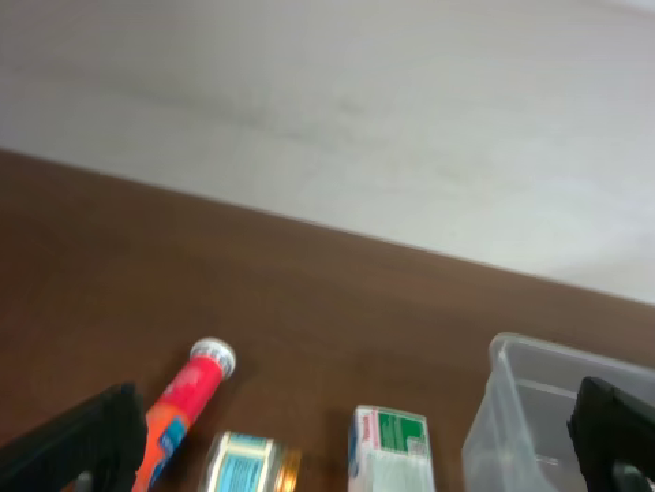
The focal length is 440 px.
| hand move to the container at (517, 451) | 7.9 centimetres right; 11.8 centimetres down; 8.4 centimetres forward. |
